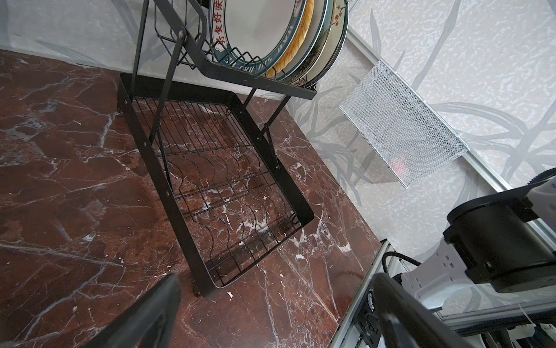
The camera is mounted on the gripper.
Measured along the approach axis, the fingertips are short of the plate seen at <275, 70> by 28 cm.
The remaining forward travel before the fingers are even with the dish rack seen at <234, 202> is 31 cm.
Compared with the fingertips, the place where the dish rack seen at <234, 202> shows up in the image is higher.
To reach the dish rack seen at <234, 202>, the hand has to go left.
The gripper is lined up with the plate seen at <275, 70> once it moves 0 cm left and 8 cm up.
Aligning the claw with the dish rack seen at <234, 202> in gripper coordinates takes 10 cm left and 17 cm down.
